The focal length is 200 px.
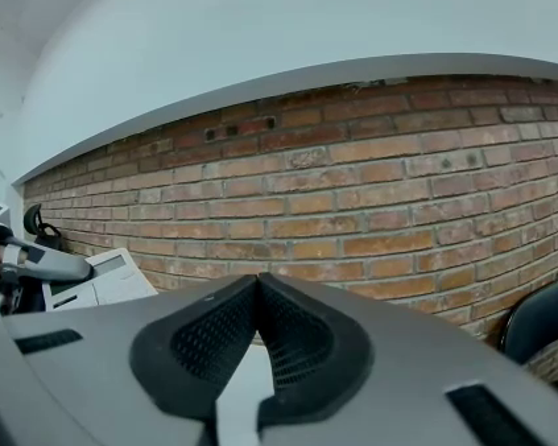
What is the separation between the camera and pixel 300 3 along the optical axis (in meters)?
0.311

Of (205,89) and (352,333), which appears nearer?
(352,333)

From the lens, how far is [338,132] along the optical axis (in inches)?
18.56

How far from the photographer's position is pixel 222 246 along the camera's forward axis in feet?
1.864

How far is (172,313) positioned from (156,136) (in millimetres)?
749

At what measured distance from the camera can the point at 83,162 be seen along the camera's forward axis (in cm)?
72.5

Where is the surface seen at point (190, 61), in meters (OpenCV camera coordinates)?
(-0.237, -0.426, 0.389)

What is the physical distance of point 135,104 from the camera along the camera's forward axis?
0.443m

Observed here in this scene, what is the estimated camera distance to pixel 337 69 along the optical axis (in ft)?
1.150

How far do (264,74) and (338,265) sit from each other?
48.8 centimetres

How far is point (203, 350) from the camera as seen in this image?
0.244 ft

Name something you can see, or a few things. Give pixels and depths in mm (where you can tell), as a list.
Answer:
- brick wall [393,197]: 460 mm
- calculator [99,280]

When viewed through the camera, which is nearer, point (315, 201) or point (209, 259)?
point (315, 201)

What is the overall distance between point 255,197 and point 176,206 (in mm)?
275

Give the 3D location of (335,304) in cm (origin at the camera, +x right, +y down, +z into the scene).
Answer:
(2.4, 3.5, 8.5)

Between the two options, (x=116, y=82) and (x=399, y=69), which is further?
(x=116, y=82)

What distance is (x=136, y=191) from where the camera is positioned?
636mm

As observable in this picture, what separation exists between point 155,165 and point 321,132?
0.572 metres
